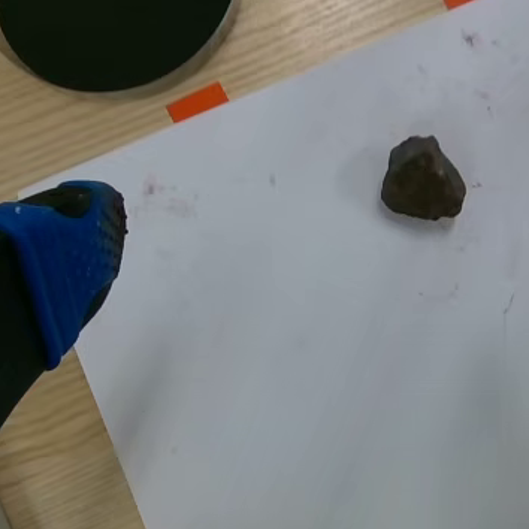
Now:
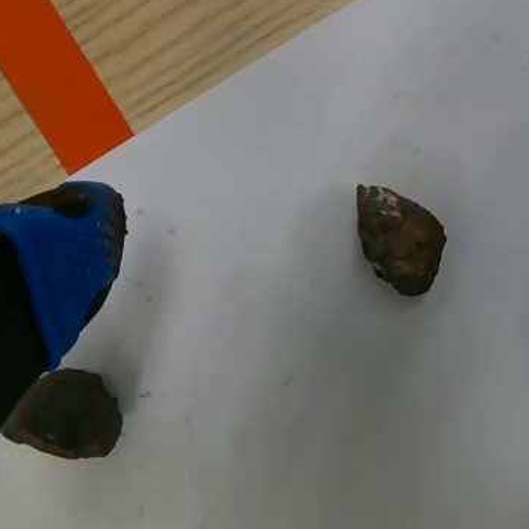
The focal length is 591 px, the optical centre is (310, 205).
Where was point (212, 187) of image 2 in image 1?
out of view
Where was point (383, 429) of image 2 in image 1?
out of view
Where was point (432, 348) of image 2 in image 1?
out of view
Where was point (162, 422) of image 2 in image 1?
[483, 214]
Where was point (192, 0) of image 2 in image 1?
out of view
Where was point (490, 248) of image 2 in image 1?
out of view
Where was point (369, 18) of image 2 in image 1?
out of view
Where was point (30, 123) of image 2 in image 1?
out of view
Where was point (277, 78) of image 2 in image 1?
out of view
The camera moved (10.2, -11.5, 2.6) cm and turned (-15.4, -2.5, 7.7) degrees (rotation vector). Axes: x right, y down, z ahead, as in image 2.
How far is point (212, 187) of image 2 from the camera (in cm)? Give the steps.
Same point in image 1: out of view, so can't triangulate
Estimated depth ≈ 14.5 cm
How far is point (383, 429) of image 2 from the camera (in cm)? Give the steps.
Same point in image 1: out of view, so can't triangulate
Estimated depth ≈ 15.7 cm
